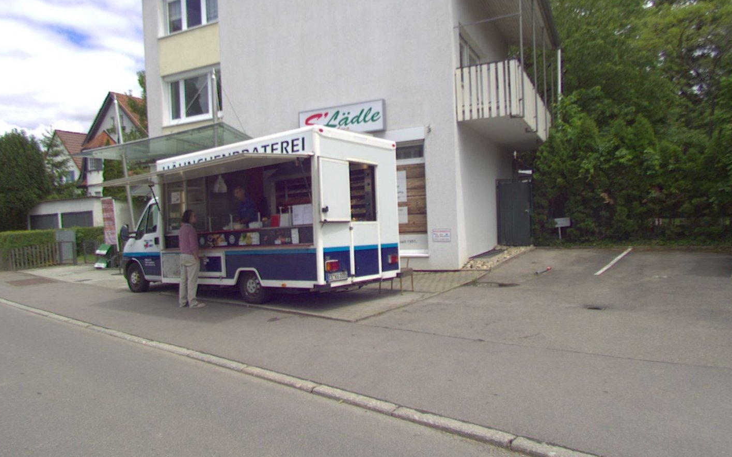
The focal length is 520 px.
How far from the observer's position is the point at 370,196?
29.8 feet

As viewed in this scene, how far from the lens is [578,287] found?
998cm

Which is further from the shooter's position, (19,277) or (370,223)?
(19,277)

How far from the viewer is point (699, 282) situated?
31.1ft

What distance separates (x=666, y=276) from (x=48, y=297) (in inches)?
513

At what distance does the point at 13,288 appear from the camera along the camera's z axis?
13.4 m

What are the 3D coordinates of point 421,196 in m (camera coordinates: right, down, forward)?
(1.34, -0.75, 12.77)

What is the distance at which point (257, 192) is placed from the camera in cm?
1133

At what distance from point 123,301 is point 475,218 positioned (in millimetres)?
8874

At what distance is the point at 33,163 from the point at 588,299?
2604cm

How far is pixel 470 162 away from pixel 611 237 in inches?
193

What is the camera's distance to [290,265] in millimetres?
7963

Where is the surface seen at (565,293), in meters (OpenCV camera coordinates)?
(3.49, 1.12, 9.33)

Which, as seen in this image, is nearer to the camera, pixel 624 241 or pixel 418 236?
pixel 418 236

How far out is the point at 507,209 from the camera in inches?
653

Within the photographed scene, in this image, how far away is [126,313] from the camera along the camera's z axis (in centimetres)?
886

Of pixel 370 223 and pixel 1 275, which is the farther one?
pixel 1 275

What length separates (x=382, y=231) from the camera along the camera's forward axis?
355 inches

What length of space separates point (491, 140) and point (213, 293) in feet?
32.0

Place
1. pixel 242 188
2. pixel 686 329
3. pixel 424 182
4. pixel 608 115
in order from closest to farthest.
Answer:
pixel 686 329
pixel 242 188
pixel 424 182
pixel 608 115

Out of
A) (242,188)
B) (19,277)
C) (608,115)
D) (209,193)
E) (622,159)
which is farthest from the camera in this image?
(608,115)

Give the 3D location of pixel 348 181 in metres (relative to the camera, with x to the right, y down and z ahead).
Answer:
(-0.29, -0.72, 8.11)

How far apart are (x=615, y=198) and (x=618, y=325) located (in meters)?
9.41
